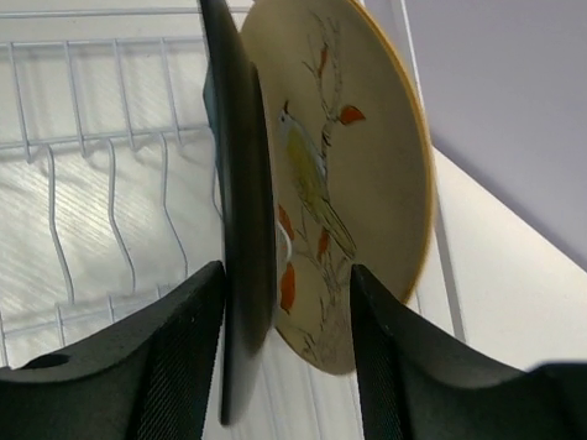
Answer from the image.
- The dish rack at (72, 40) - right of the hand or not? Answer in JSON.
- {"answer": false}
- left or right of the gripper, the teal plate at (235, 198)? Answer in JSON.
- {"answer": "left"}
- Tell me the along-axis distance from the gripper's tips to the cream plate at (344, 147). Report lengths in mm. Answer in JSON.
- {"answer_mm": 89}
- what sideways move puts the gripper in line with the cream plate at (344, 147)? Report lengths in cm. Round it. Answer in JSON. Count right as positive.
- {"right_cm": 2}
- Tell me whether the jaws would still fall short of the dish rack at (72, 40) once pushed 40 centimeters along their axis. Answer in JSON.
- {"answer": false}
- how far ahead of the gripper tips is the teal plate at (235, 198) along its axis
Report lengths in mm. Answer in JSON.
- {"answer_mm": 7}
